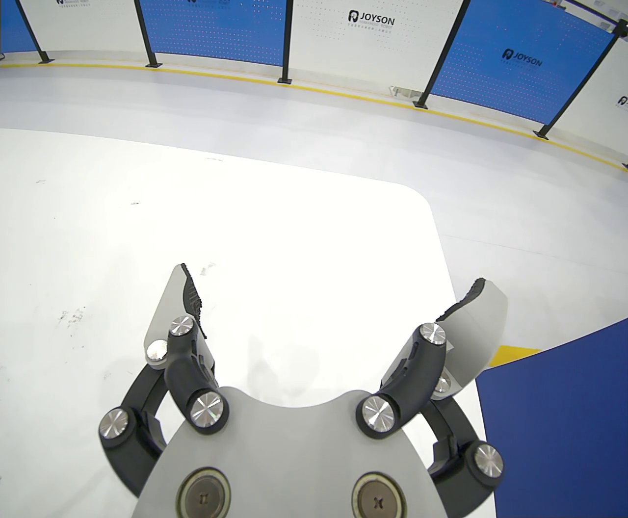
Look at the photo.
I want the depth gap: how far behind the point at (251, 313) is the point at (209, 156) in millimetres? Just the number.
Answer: 153
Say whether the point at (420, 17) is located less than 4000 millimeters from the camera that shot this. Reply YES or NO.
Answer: YES
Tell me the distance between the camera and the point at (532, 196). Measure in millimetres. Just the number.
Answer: 1605
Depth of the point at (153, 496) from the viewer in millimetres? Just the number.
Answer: 50
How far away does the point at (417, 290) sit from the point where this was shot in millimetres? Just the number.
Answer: 283
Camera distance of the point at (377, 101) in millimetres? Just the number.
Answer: 2210
